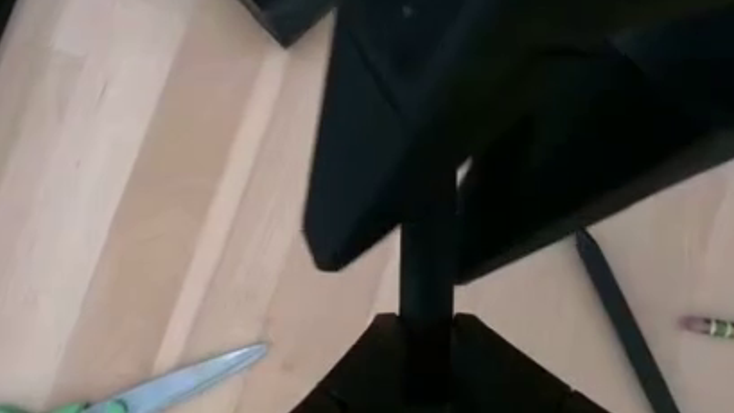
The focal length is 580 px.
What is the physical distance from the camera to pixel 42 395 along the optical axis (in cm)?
28.7

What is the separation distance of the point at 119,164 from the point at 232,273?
85 mm

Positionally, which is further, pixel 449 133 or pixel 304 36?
pixel 304 36

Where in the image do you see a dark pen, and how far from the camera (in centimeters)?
(424, 273), 10.1 centimeters

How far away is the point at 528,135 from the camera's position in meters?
0.107

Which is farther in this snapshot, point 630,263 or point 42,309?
point 42,309

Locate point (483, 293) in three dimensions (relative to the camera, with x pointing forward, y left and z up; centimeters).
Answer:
(27.3, -5.5, -4.1)

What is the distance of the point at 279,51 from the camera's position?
30.6cm

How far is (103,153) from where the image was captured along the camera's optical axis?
0.306m

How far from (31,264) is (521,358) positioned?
29.1 centimetres

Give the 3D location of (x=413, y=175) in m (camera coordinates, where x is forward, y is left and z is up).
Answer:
(0.077, -0.006, 0.004)

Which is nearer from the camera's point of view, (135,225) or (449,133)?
(449,133)

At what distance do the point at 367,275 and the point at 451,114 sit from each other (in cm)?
22.0

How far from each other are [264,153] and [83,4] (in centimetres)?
13.4

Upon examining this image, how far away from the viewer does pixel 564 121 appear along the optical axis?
10.2 cm

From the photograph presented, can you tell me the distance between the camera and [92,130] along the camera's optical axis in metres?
0.309

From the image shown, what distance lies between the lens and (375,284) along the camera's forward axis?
27.9 cm

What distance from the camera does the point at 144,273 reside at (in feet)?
0.959
